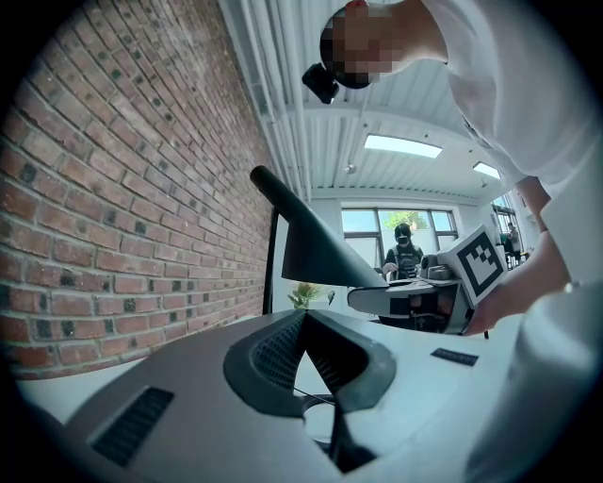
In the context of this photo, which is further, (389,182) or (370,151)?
(389,182)

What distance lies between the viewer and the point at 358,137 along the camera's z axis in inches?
71.25

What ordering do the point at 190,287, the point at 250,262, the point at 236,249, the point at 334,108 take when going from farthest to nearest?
the point at 334,108, the point at 250,262, the point at 236,249, the point at 190,287

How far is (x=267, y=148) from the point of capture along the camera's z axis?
1.550 metres

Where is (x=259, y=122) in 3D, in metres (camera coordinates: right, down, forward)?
(-0.469, -1.249, 1.234)

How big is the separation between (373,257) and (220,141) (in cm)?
336.1

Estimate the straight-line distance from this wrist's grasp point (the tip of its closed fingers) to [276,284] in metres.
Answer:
1.519

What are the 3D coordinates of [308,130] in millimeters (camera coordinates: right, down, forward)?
(73, -1550, 1749)

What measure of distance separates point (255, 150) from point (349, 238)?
2662 millimetres

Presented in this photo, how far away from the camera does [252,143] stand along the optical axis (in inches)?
44.52

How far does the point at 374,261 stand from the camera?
3052 millimetres

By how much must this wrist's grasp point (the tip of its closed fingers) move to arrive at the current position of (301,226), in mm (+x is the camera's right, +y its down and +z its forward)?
(-10, -70, 82)

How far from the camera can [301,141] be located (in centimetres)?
153.2

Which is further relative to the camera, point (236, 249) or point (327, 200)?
point (327, 200)

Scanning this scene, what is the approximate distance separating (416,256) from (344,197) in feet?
7.116

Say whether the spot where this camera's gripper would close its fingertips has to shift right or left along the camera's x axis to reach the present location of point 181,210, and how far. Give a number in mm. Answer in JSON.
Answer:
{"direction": "left", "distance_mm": 499}

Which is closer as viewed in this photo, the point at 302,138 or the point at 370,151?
the point at 302,138

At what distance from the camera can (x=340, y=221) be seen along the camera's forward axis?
9.931 ft

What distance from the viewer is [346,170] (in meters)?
2.058

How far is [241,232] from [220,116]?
0.783 m

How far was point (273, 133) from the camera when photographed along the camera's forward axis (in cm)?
140.5

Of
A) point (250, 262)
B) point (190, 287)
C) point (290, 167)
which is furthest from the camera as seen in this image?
point (290, 167)

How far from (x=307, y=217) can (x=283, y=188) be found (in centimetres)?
8.5

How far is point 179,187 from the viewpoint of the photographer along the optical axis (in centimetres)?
44.2

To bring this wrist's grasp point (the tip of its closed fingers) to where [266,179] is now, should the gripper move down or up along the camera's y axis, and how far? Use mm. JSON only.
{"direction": "up", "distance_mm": 165}

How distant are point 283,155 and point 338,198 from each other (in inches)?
70.48

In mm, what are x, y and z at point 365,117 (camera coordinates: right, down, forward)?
(726, -1431, 1294)
